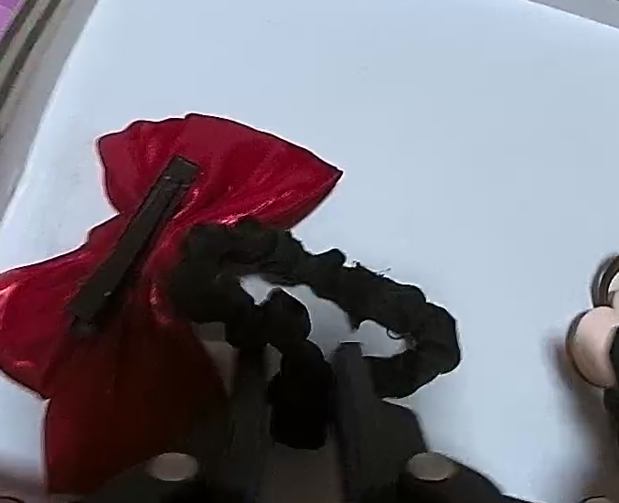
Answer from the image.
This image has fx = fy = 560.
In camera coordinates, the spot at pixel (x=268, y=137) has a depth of 159 millimeters.
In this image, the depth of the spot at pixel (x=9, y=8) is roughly 190 millimeters.
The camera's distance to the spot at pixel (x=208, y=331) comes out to 139 millimeters.
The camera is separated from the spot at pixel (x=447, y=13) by 213 millimeters.
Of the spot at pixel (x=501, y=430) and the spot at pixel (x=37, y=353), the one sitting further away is the spot at pixel (x=501, y=430).
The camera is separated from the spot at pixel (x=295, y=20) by 199 millimeters.
